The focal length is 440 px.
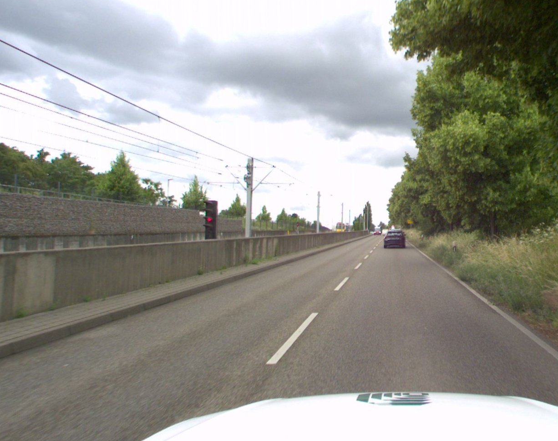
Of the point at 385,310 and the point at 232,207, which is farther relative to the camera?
the point at 232,207

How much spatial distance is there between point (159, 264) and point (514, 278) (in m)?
8.59

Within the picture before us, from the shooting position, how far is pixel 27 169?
61.6 meters

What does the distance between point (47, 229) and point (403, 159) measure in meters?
16.1

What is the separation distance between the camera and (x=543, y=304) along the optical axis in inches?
265

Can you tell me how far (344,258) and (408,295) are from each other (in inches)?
543

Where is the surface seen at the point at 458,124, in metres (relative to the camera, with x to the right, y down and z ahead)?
(6.20, -3.27, 14.25)

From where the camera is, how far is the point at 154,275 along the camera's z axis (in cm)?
1191

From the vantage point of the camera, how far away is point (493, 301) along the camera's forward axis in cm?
811

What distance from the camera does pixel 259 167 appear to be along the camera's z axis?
34049 mm

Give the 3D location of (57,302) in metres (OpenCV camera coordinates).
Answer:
(-3.68, 1.42, 8.89)

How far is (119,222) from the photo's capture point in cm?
2769

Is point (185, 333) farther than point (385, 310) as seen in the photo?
No

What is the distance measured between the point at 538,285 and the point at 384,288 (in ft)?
13.7

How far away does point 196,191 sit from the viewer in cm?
5637

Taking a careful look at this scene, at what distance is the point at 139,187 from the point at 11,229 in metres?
22.4

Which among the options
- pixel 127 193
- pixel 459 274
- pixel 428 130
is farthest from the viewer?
pixel 127 193

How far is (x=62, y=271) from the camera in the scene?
8967 mm

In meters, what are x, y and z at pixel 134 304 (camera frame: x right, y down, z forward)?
(-2.61, 1.61, 9.47)

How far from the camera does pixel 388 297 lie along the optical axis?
9.72m

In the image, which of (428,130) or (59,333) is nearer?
(59,333)

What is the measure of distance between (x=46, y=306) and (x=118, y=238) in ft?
60.7

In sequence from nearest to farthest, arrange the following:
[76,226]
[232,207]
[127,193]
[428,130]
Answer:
[428,130] < [76,226] < [127,193] < [232,207]
